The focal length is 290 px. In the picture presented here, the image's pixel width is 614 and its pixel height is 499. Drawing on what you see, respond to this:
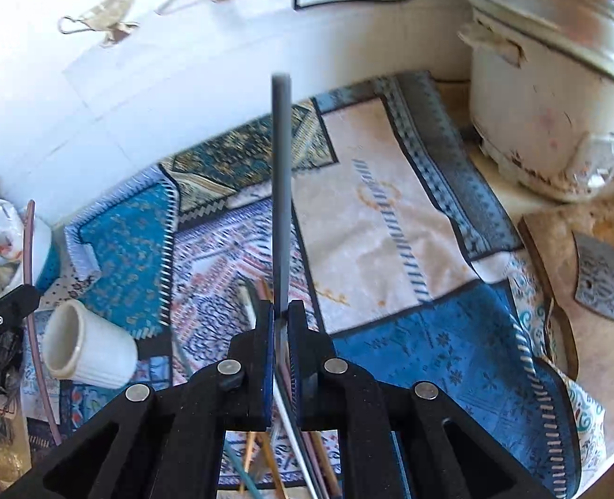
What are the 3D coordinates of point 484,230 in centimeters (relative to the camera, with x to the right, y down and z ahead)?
(20.0, -1.9, 28.3)

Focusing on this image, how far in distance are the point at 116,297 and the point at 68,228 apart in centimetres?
19.0

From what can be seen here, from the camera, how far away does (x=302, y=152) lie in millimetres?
401

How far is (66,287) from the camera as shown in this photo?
0.366 metres

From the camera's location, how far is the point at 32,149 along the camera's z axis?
0.934ft

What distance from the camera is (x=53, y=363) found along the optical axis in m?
0.211

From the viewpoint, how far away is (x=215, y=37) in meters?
0.264

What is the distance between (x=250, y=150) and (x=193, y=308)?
0.764 feet

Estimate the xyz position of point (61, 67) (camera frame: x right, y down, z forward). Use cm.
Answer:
(-30.7, -23.5, 21.4)

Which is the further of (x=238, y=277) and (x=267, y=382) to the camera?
(x=238, y=277)

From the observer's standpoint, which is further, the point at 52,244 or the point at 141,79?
the point at 52,244

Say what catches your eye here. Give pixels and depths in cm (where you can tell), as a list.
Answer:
- grey chopstick (282, 191)
- white cup (88, 350): 21.7 cm

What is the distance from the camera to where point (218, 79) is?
312mm

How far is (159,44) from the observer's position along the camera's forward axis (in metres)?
0.248

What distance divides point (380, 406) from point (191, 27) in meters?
0.377

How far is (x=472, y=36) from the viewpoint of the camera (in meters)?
0.198

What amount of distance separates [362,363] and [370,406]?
0.197 m

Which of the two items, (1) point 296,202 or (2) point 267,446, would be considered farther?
(1) point 296,202
